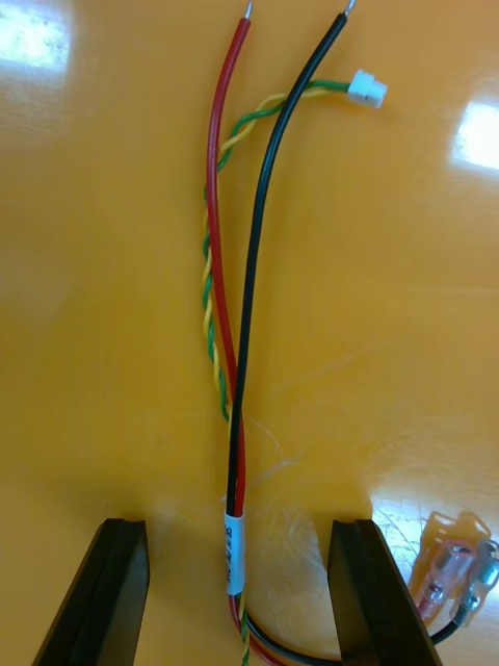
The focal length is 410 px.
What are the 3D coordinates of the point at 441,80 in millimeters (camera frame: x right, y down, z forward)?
(37, -46, 74)

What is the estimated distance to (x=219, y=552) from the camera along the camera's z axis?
10.4 cm

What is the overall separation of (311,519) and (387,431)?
0.096ft

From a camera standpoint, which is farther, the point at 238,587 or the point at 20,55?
the point at 238,587

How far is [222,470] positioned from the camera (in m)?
0.098

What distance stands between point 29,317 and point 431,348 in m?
0.087

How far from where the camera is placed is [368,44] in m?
0.073

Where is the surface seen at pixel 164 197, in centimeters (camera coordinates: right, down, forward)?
(-1.5, -2.7, 8.1)

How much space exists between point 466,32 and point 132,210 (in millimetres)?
69

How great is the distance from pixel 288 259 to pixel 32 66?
0.198 feet

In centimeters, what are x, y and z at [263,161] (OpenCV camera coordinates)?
(0.4, -3.2, 7.7)

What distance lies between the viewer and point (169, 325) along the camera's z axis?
88mm

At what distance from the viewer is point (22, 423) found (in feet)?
0.317

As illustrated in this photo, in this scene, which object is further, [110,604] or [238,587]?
[238,587]

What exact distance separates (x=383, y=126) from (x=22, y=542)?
0.129m

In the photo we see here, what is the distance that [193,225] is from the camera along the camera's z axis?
0.271ft

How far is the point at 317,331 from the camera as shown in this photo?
8.8cm

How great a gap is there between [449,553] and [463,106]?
100mm

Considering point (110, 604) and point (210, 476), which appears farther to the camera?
point (210, 476)

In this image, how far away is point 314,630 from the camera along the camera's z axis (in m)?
0.110

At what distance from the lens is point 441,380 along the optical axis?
0.090 meters
